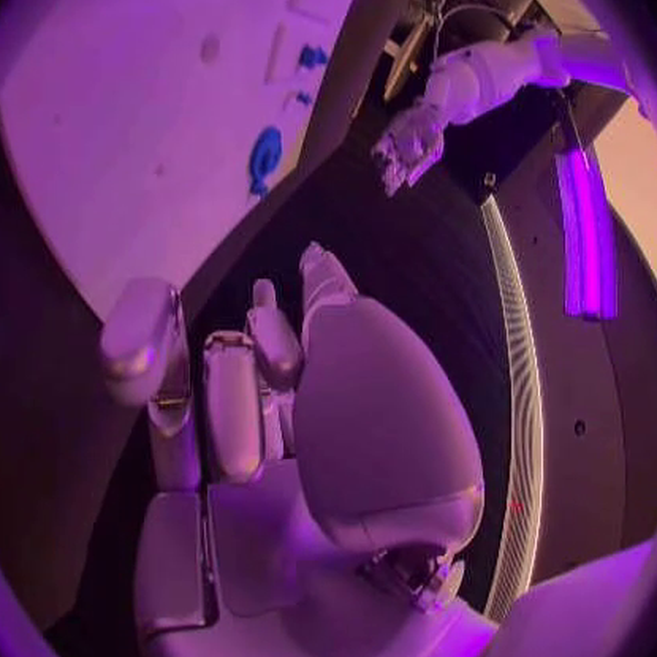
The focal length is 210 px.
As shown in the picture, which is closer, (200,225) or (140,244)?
(140,244)

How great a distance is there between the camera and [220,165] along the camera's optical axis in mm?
180

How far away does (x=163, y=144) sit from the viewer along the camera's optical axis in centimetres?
9.9

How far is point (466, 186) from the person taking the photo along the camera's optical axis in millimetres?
2363

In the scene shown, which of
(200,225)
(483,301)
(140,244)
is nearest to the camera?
(140,244)

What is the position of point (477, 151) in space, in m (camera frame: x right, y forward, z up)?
(1.934, 2.002, 1.817)

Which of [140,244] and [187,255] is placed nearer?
[140,244]

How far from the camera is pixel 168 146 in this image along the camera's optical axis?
104mm

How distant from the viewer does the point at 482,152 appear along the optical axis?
1.985 metres

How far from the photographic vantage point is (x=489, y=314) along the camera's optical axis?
5.335 ft

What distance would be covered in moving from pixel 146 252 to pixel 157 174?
60mm

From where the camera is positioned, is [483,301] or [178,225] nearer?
[178,225]

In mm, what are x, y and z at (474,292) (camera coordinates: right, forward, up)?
(1232, 1556, 248)

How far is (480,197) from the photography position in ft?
7.864

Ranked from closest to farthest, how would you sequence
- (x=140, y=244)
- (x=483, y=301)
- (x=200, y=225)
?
(x=140, y=244) < (x=200, y=225) < (x=483, y=301)

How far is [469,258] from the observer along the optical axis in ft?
5.522

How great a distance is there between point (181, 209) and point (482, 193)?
3515mm

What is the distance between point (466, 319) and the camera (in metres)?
1.382

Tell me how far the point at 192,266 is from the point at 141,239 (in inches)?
4.05

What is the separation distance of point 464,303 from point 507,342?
32.61 inches

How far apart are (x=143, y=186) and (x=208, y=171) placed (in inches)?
3.13

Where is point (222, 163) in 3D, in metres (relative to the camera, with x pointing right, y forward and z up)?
(-0.109, 0.181, 0.140)

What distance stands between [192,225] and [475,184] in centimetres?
340.2
